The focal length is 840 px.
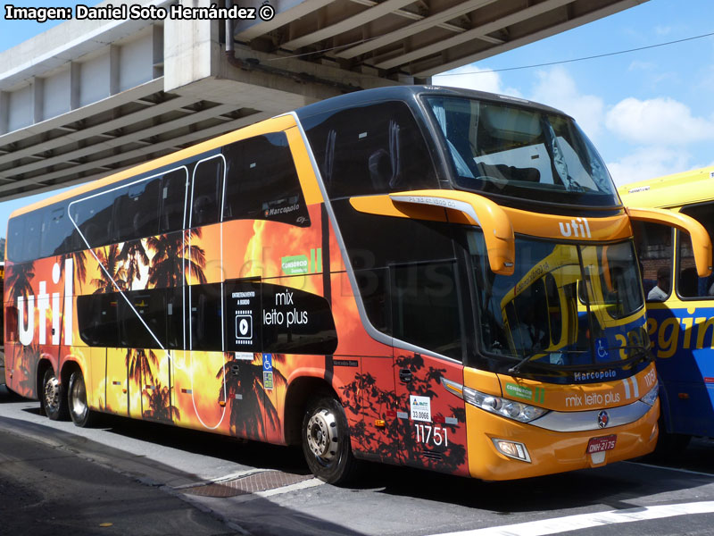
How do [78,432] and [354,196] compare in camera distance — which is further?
[78,432]

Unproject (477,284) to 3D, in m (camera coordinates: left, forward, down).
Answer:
(-1.05, 7.32, 0.14)

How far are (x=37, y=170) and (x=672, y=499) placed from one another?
36.5 meters

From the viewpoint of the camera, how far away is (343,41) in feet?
75.8

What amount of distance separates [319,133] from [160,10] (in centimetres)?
1560

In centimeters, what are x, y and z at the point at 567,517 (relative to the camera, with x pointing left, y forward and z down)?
(-178, 709, 212)

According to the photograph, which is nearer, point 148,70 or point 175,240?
point 175,240

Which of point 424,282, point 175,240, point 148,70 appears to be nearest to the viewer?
point 424,282

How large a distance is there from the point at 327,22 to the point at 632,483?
1570 cm

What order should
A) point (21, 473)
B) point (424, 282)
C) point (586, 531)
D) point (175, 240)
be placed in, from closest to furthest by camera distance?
point (586, 531)
point (424, 282)
point (21, 473)
point (175, 240)

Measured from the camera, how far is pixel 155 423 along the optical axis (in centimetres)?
1502

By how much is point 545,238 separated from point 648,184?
11.8 ft

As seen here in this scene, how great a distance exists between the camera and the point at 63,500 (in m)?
7.92

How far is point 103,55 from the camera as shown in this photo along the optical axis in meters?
25.7

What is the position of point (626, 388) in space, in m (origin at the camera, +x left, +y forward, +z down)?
(-2.56, 7.92, 1.14)

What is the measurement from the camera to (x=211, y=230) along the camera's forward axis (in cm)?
1068

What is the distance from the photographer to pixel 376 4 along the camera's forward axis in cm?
1969

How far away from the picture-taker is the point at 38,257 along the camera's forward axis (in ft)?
51.5

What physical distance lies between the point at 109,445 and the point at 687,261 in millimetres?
8163

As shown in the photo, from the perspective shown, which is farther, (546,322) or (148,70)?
(148,70)

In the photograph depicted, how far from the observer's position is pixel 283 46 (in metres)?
23.1

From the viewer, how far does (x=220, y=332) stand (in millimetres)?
10484

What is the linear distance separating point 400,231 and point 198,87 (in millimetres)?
16587
